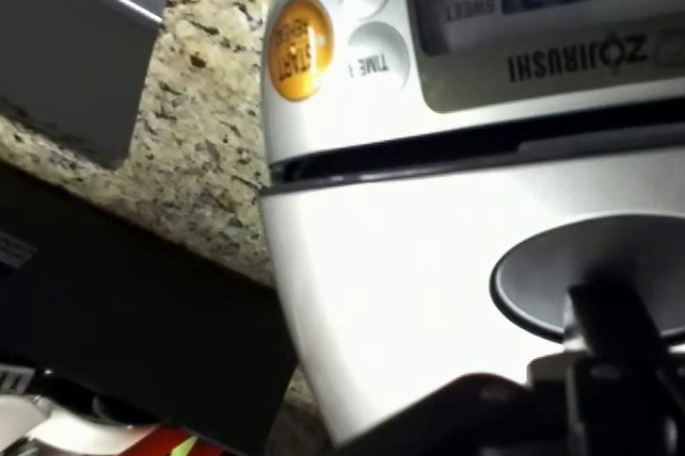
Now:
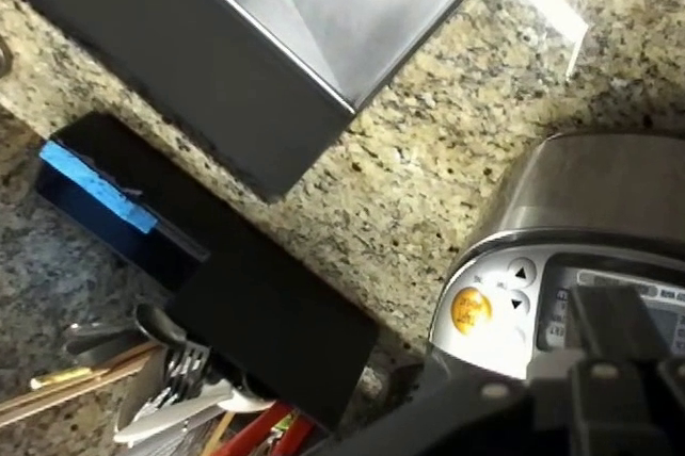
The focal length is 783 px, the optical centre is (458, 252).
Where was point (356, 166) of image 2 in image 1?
[197, 60]
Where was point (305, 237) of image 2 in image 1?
[174, 204]
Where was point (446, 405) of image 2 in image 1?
on the gripper
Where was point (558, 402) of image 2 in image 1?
on the gripper
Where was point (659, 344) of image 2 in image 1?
on the gripper
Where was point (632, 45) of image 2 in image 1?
out of view
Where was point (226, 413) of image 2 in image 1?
out of view
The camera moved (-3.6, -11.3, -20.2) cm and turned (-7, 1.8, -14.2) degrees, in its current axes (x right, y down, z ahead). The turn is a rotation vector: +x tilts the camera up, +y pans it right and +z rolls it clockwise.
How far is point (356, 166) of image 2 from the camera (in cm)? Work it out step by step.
In image 1: (197, 60)
Lens distortion: small
Without the rotation = (197, 60) rotated by (7, -1.8, 14.2) degrees = (228, -112)
Shift in y = -112 − 166 = -278 px
Pixels from centre = -112 − 252 = -364 px
Depth = (focal length × move down − pixels from centre × move ahead) ÷ shift = (783 × (-11.3) − (-364) × (-20.2)) ÷ (-278) = (-8847.9 − 7352.8) ÷ (-278) = -16200.7 ÷ (-278) = 58.3 cm
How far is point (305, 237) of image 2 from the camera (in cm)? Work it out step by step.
In image 1: (174, 204)
Lens distortion: small
Without the rotation = (174, 204) rotated by (7, -1.8, 14.2) degrees = (173, 32)
Shift in y = 32 − 237 = -205 px
Pixels from centre = 32 − 252 = -220 px
Depth = (focal length × move down − pixels from centre × move ahead) ÷ shift = (783 × (-11.3) − (-220) × (-20.2)) ÷ (-205) = (-8847.9 − 4444) ÷ (-205) = -13291.9 ÷ (-205) = 64.8 cm
